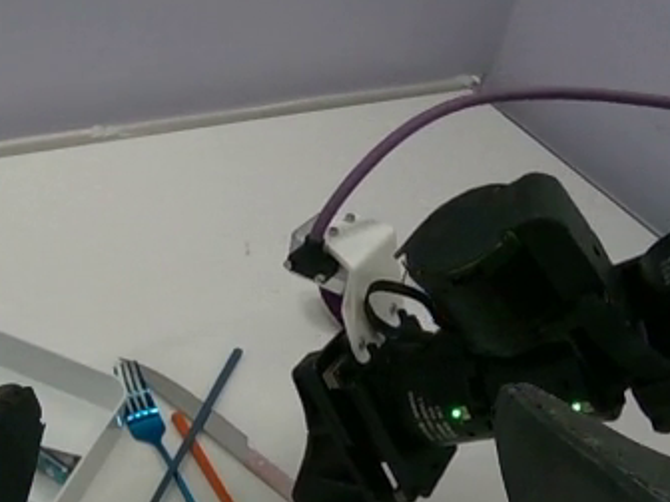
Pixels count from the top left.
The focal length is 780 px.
**Question:** Is the separation between the surface at (112,210) and the camera under 100 cm? Return a boolean.
**Answer:** true

**Question:** Compute the depth of the surface at (551,477) in camera coordinates. Roughly is fine.
**Answer:** 12 cm

**Question:** What is the distance between the camera and the surface at (369,244)? Roughly is fine.
**Answer:** 40 cm

